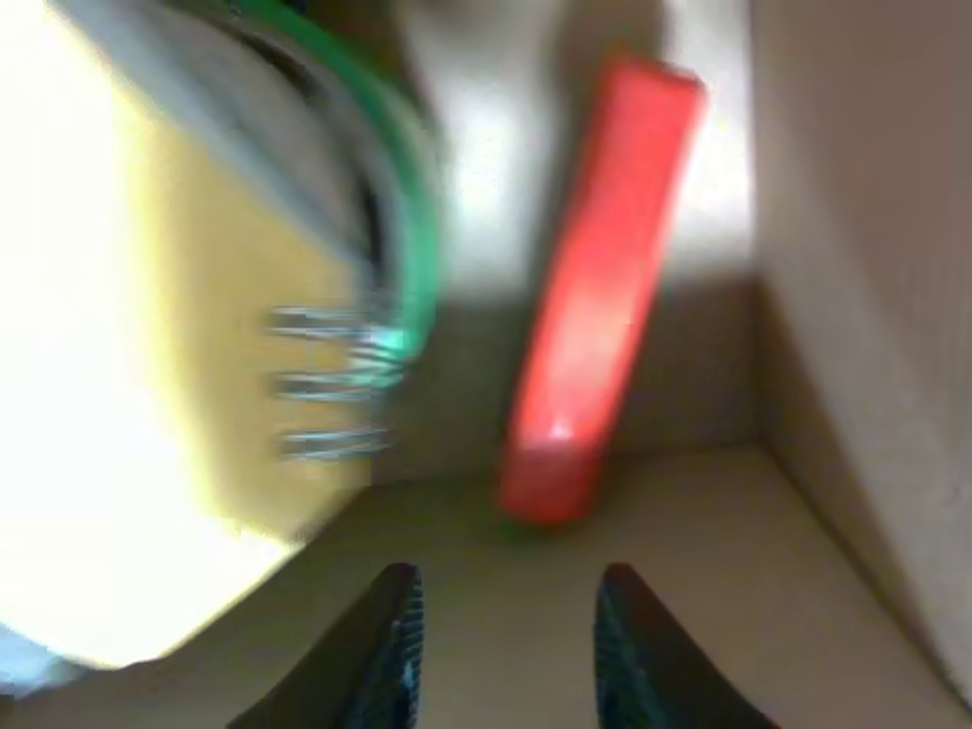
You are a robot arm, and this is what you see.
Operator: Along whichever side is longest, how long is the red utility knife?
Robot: 4.1 in
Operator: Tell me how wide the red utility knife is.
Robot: 0.9 in
